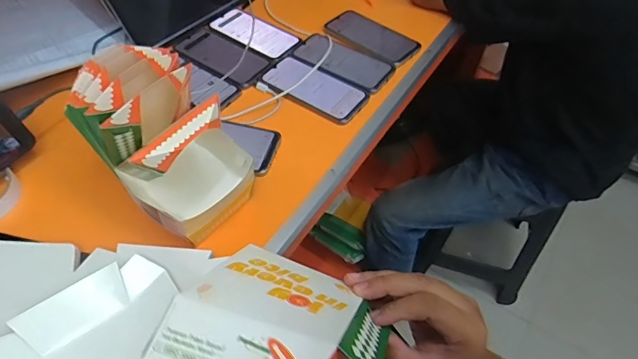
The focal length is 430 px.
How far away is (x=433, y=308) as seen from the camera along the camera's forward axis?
0.328 m

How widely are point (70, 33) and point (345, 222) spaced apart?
76.0cm

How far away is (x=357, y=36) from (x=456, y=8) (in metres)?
0.235

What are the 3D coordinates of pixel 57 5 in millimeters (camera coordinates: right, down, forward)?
(-437, -291, 725)

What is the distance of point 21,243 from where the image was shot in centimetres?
50.1

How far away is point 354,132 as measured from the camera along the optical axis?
65.1 centimetres

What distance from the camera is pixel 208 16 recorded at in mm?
825

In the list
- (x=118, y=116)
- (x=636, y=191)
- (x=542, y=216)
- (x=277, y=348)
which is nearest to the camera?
(x=277, y=348)

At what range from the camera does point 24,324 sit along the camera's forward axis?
41.7cm

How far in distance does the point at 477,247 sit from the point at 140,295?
1.474m

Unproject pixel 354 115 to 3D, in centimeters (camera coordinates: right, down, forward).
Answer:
(5.4, -9.9, 66.8)

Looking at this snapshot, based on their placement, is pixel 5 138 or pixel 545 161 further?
pixel 545 161

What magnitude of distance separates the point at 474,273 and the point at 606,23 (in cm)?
81.3

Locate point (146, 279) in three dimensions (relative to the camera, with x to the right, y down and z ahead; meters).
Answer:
(-0.184, 0.107, 0.465)

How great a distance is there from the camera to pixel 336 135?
0.657m

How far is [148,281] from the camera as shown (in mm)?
465

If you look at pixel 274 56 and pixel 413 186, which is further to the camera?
pixel 413 186

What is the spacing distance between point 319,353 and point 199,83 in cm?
55.4

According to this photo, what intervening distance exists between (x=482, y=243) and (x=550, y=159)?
2.408ft

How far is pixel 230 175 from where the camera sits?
0.542 meters

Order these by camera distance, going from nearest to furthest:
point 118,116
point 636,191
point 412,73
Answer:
point 118,116
point 412,73
point 636,191

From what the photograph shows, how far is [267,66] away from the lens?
2.386 ft
